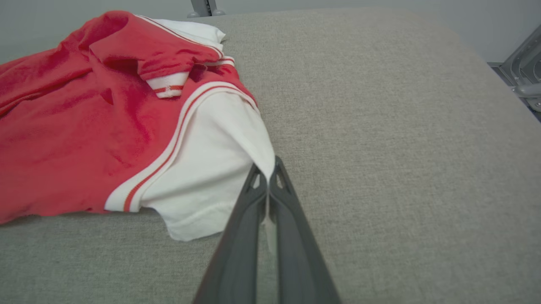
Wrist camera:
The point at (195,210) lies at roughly 12.9 centimetres from the camera.
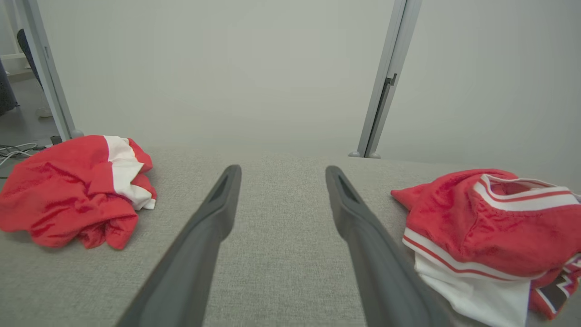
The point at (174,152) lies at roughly 42.1 centimetres from the camera.
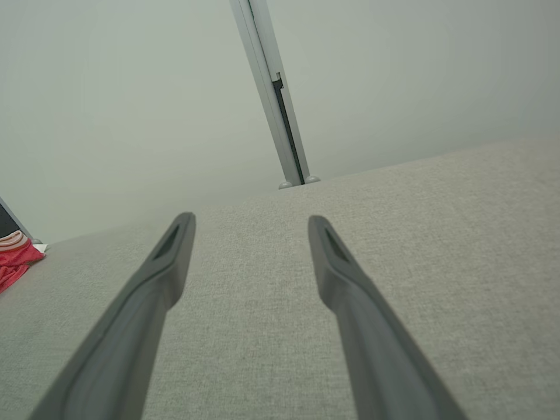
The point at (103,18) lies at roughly 58.1 centimetres from the camera.
